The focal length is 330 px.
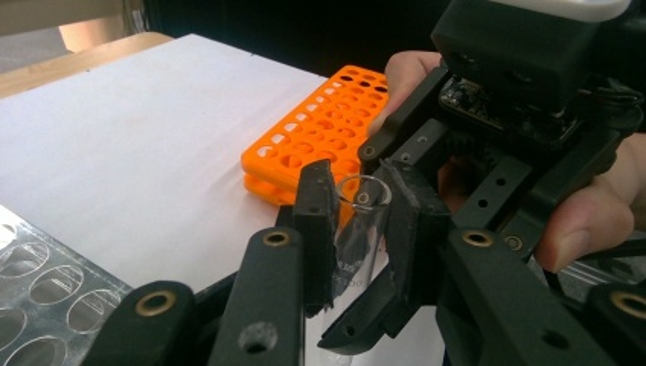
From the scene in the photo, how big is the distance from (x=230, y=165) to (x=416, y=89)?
231 millimetres

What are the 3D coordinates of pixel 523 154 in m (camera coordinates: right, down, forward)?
(0.073, -0.010, 0.118)

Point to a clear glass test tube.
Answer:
(363, 200)

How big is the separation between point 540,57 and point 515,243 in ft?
0.189

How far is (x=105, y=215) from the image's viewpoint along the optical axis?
0.859 ft

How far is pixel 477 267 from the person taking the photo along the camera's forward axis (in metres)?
0.062

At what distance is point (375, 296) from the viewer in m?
0.094

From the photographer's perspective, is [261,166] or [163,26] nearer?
[261,166]

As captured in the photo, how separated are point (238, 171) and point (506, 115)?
0.833ft

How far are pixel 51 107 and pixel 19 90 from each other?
9.8 centimetres

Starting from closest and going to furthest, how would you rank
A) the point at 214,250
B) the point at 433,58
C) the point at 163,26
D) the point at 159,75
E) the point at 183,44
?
the point at 433,58 → the point at 214,250 → the point at 159,75 → the point at 183,44 → the point at 163,26

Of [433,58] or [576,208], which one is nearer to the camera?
[576,208]

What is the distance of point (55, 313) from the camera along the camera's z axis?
13.5 centimetres

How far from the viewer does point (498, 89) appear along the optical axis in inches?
4.47

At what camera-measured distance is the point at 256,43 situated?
1.256 metres

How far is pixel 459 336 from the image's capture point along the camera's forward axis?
0.223 feet

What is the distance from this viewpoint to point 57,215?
25.5 cm

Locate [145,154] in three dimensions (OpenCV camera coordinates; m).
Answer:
(-0.173, -0.027, 0.323)
